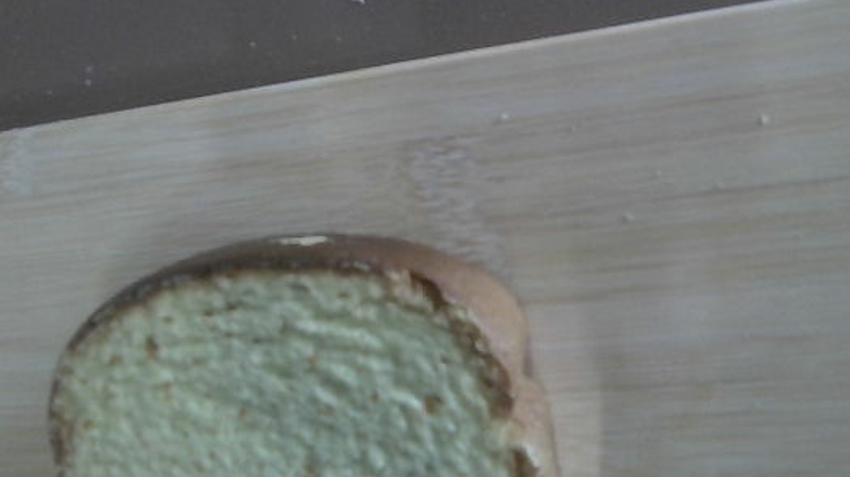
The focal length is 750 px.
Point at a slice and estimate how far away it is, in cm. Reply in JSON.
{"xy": [313, 387], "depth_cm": 14.9}
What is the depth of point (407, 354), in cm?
14.6
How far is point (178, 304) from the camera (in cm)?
15.4
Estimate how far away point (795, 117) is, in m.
0.14
